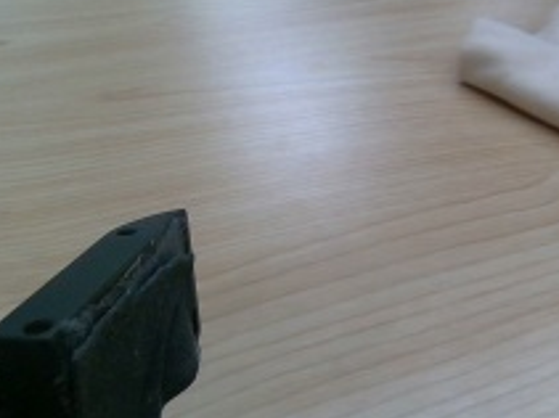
measured depth of the spot at 54,152 ... 0.219 meters
distance the spot at 202,382 to the spot at 271,51 ... 0.164 meters
nearest to cam (the spot at 165,152|the spot at 202,382) ... the spot at 202,382
Euclidean distance the spot at 165,152 to the spot at 443,46 ... 0.142 meters
the spot at 321,284/the spot at 443,46 closer to camera ... the spot at 321,284
